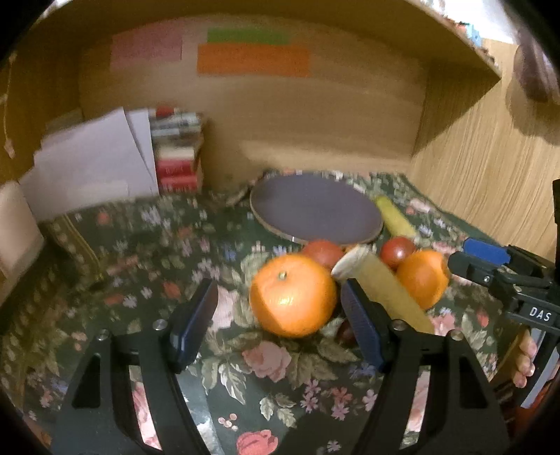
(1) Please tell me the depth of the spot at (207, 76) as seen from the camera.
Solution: Estimated at 29.2 centimeters.
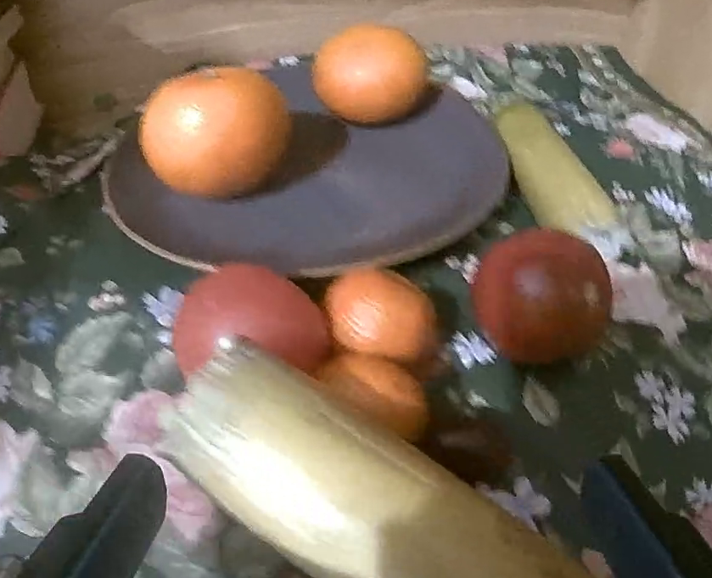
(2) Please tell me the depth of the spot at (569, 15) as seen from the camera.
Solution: Estimated at 39.0 centimeters.
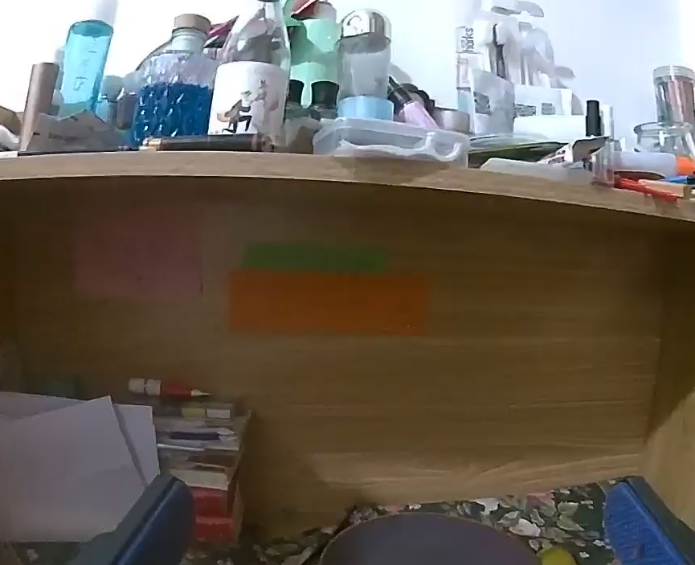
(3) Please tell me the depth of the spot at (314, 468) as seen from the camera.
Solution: Estimated at 51.0 centimeters.
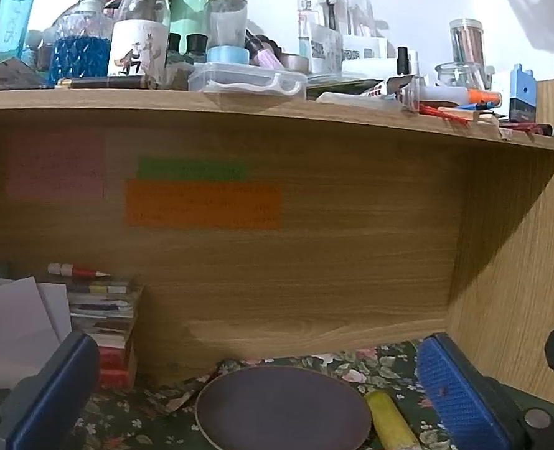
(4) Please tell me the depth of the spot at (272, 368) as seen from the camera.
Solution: Estimated at 48.4 centimeters.
